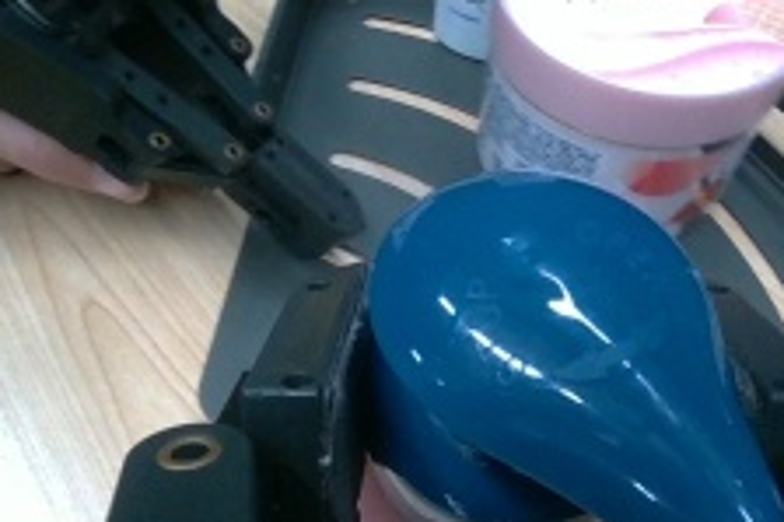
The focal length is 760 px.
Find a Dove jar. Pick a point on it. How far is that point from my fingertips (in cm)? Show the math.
Where the fingertips would meet: pixel (492, 337), depth ≈ 11.2 cm
Dove jar: pixel (649, 5), depth ≈ 22.5 cm
Ahead = object depth - fingertip depth = 22.5 - 11.2 = 11.3 cm
Right of the fingertips ≈ 5.6 cm
Down from the fingertips ≈ -9.2 cm
Distance = √(ahead² + right² + down²) = √(11.3² + 5.6² + (-9.2)²) = 15.6 cm
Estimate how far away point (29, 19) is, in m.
0.182
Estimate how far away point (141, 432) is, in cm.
21.8
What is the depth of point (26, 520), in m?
0.203
